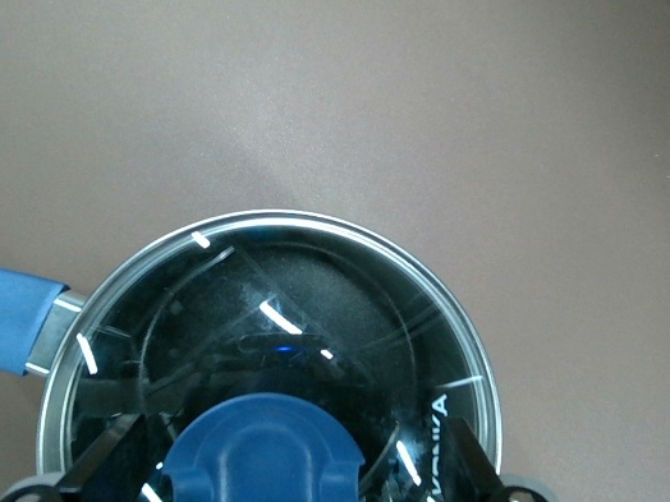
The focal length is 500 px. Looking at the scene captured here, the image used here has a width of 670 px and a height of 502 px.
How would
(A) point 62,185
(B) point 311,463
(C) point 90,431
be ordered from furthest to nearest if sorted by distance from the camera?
(A) point 62,185 → (C) point 90,431 → (B) point 311,463

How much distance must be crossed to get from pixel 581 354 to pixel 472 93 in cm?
16.0

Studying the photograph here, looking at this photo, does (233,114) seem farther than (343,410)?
Yes

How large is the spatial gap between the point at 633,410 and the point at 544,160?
0.496ft

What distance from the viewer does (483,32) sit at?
0.280 meters

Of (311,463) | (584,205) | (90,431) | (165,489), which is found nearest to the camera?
(311,463)

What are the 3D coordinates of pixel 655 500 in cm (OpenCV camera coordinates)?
(18.1, 14.1, 28.4)

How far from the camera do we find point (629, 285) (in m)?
0.285

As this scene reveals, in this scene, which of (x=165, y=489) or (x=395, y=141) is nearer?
(x=165, y=489)

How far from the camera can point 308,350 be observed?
0.218m

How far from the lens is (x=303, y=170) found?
0.891ft

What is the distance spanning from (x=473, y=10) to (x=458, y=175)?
0.315ft

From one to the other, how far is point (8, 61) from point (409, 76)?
21.9 centimetres

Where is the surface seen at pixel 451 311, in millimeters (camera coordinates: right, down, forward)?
(45, 23, 194)

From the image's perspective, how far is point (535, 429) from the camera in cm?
28.0

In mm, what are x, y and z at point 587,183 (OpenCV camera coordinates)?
(145, -39, 284)

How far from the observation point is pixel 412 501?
0.664 feet

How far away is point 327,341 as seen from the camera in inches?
8.66

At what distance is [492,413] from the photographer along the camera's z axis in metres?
0.191

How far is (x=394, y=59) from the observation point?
0.276 m

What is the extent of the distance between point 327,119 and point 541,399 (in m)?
0.197

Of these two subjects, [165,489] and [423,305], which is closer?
[165,489]

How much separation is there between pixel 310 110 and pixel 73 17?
139mm
